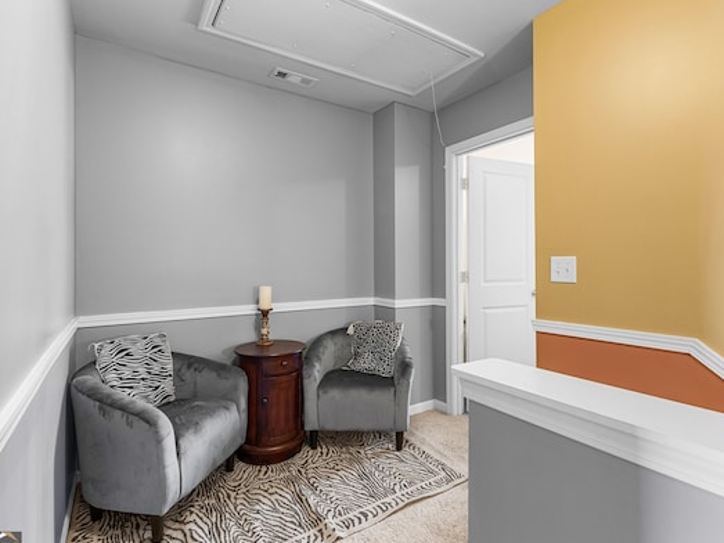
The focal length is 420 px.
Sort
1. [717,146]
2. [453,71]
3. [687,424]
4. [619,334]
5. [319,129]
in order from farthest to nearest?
[319,129] > [453,71] > [619,334] > [717,146] > [687,424]

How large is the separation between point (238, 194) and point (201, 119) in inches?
21.1

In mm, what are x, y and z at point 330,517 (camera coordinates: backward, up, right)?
(-2019, -1179, -150)

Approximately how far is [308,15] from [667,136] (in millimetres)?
1770

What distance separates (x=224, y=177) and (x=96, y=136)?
751 mm

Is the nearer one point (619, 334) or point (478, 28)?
point (619, 334)

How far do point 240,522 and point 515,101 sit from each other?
117 inches

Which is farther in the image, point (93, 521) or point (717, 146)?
point (93, 521)

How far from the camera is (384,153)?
345cm

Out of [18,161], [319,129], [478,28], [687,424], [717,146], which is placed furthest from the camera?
[319,129]

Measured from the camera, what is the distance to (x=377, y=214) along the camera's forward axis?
11.6 feet

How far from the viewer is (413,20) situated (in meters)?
2.19

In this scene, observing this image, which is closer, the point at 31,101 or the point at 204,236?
the point at 31,101

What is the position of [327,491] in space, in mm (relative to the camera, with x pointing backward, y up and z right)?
(-2257, -1177, -183)

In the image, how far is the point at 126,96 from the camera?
2570 millimetres

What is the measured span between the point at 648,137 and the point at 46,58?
2.33 meters

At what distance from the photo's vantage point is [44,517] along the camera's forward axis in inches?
55.3

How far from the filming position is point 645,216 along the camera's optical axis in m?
1.73

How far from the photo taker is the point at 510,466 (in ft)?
3.15

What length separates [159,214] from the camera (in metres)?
2.67

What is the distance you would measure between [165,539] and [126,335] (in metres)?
1.17

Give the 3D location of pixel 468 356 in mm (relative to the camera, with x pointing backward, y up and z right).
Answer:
(-3402, -699, 882)

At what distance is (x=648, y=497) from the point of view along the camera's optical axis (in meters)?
0.69
